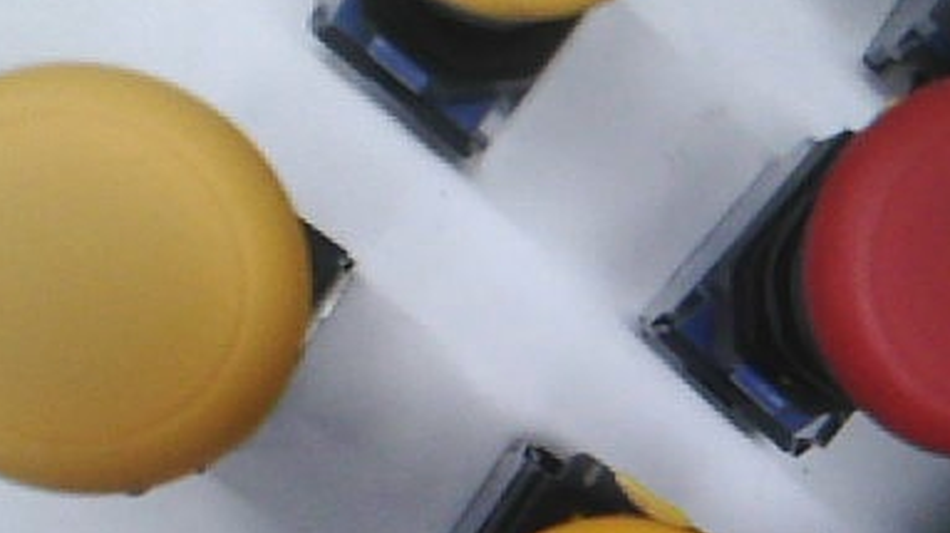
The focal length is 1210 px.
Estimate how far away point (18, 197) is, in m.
0.11
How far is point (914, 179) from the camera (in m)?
0.12
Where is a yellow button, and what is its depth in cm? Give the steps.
Position in the image: (88, 266)
Endpoints: (83, 65), (83, 489)
Span in the image = 489 − 65 = 424 px
Real span ≈ 3.7 cm
Distance = focal length × real span ÷ span in the image = 1210 × 3.7 ÷ 424 = 10.6 cm
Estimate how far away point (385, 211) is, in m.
0.18
